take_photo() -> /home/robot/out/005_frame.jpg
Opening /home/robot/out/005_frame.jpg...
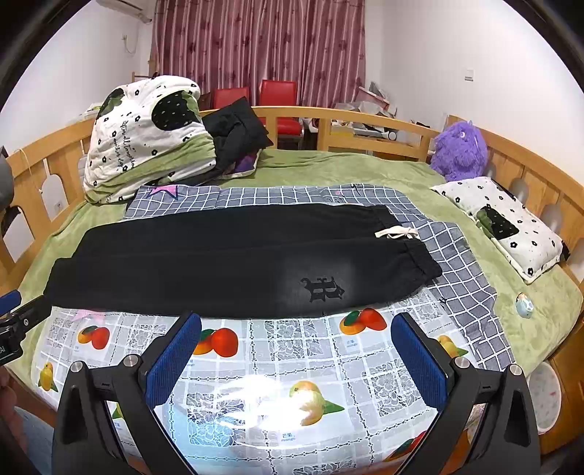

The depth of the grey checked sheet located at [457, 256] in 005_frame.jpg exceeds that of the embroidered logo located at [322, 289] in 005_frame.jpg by 3.5in.
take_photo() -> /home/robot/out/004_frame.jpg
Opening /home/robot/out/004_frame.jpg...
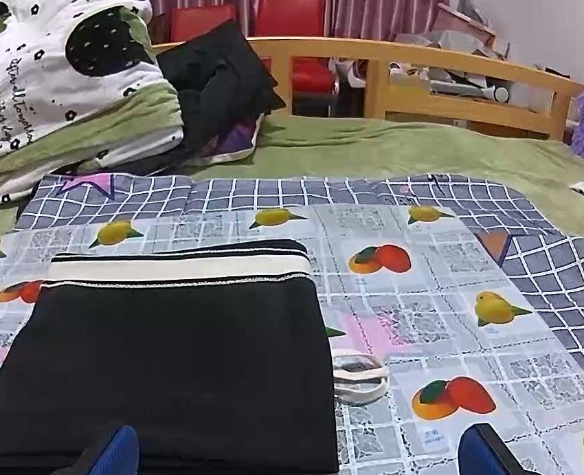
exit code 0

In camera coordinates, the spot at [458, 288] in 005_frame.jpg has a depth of 15.7in.
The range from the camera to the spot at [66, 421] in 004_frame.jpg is 10.9in.
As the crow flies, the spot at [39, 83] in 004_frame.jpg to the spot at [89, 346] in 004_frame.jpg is 25.0in.
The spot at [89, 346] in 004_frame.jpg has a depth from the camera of 13.9in.
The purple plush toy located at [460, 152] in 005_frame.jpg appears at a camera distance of 34.1in.
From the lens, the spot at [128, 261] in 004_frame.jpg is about 17.7in away.
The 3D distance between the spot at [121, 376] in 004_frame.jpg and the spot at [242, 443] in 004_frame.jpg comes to 4.8in.
